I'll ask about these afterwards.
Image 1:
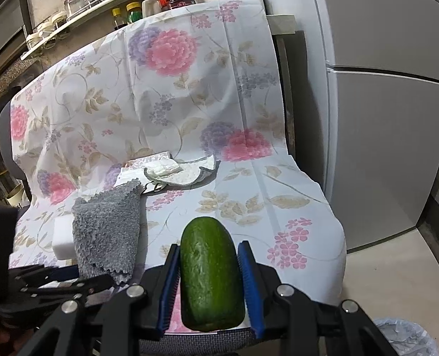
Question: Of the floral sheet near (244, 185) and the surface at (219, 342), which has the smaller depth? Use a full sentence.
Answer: In the comparison between the floral sheet near (244, 185) and the surface at (219, 342), the closer to the camera is the surface at (219, 342).

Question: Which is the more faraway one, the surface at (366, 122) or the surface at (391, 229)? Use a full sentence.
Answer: Between the surface at (366, 122) and the surface at (391, 229), the greater distance from the camera belongs to the surface at (391, 229).

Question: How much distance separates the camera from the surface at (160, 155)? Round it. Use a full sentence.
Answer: Relative to the camera, the surface at (160, 155) sits at a depth of 19 inches.

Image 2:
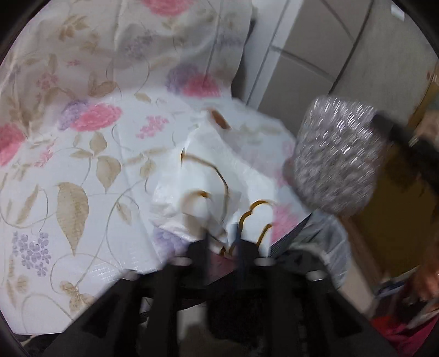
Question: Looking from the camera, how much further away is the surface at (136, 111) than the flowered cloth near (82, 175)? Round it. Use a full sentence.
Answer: How much farther the surface at (136, 111) is than the flowered cloth near (82, 175) from the camera: 4 inches.

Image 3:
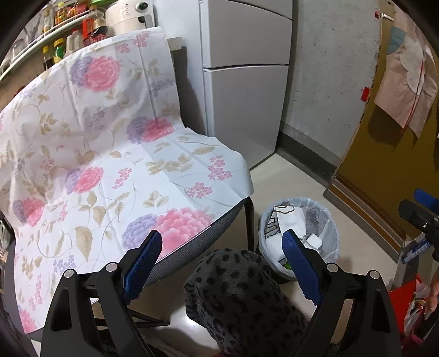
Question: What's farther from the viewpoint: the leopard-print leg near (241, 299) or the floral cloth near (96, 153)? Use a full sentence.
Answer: In terms of distance to the camera, between the leopard-print leg near (241, 299) and the floral cloth near (96, 153) the larger belongs to the floral cloth.

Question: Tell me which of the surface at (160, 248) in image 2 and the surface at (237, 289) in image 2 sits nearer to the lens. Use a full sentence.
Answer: Between the surface at (237, 289) in image 2 and the surface at (160, 248) in image 2, the nearer to the camera turns out to be the surface at (237, 289) in image 2.

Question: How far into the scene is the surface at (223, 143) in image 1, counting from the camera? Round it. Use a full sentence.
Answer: The z-distance from the camera to the surface at (223, 143) in image 1 is 18 inches.

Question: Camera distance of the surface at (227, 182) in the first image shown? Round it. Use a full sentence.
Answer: The surface at (227, 182) in the first image shown sits 14 inches from the camera.

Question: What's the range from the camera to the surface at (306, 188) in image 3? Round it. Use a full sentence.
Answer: The distance from the camera to the surface at (306, 188) in image 3 is 36 inches.

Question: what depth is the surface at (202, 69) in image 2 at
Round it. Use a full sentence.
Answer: The scene depth at the surface at (202, 69) in image 2 is 13 inches.

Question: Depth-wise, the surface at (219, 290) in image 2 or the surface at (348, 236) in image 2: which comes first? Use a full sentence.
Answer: Between the surface at (219, 290) in image 2 and the surface at (348, 236) in image 2, the lens is nearest to the surface at (219, 290) in image 2.

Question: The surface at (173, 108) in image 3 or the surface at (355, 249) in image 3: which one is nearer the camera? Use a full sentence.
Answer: Weighing the surface at (173, 108) in image 3 against the surface at (355, 249) in image 3 for camera distance, the nearer is the surface at (173, 108) in image 3.

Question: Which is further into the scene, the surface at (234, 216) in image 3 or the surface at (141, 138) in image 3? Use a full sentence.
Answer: Measured from the camera, the farther of the surface at (234, 216) in image 3 and the surface at (141, 138) in image 3 is the surface at (141, 138) in image 3.

